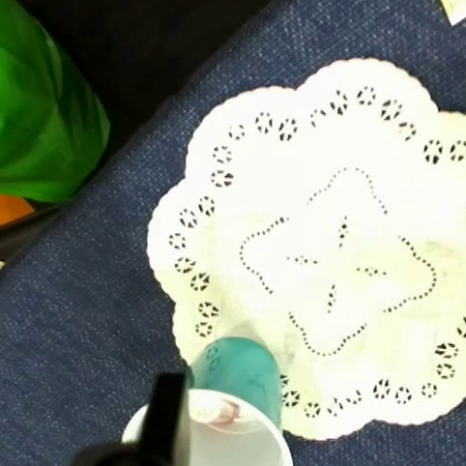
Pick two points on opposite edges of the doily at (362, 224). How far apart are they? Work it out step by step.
Physical span ≈ 19.0 cm
Opposite edges: (274, 355), (440, 112)
Span in pixels = √((440 - 274)² + (355 - 112)²) = 294 px
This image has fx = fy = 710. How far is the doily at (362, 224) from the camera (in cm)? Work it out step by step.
Distance = focal length × physical span / span in pixels = 710 × 19.0 / 294 = 45.9 cm
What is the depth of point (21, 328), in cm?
50.9
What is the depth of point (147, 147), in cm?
45.2
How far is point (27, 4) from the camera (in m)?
1.117
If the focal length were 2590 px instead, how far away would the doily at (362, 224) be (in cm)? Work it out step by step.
Distance = focal length × physical span / span in pixels = 2590 × 19.0 / 294 = 167.4 cm
